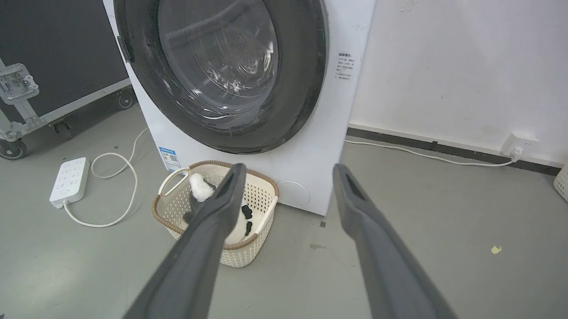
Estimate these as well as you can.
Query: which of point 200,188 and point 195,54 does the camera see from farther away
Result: point 200,188
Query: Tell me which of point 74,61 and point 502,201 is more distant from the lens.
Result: point 74,61
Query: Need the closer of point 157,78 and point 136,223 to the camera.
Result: point 157,78
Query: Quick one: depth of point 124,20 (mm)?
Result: about 467 millimetres
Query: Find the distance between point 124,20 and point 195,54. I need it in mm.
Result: about 159 millimetres
